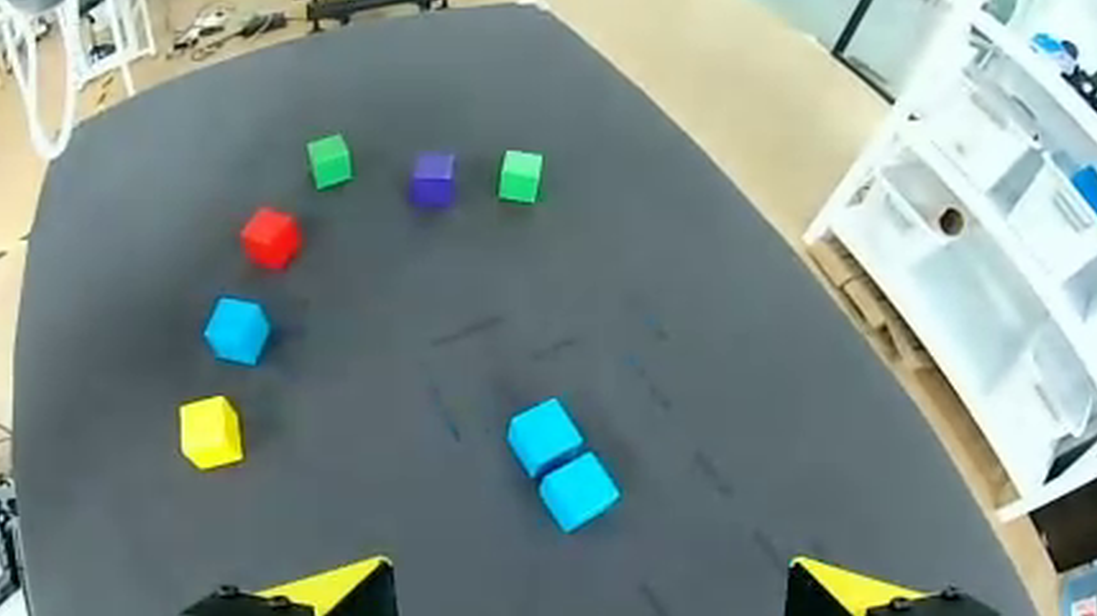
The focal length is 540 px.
In this image, the depth of the light blue cube @ 545,435 is roughly 0.299 m.
The light blue cube @ 545,435 is roughly 0.036 m across.
Of the green cube @ 522,167 and the light-blue cube @ 239,331, the one in front from the camera's view is the light-blue cube.
Taking depth into account, the green cube @ 522,167 and the light-blue cube @ 239,331 are 0.246 m apart.
